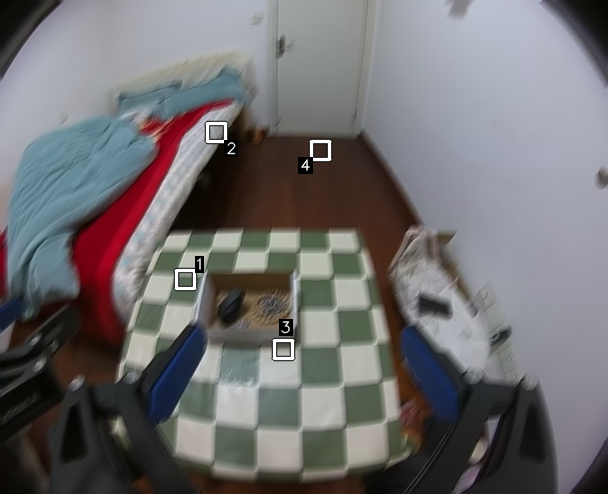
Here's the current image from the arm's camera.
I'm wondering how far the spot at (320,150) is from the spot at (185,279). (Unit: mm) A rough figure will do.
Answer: 1745 millimetres
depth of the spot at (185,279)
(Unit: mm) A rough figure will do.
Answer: 489 millimetres
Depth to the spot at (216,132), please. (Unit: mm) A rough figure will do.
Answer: 1118 millimetres
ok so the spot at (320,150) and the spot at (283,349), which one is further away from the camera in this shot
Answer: the spot at (320,150)
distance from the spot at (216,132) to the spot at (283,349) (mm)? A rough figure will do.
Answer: 1214 millimetres
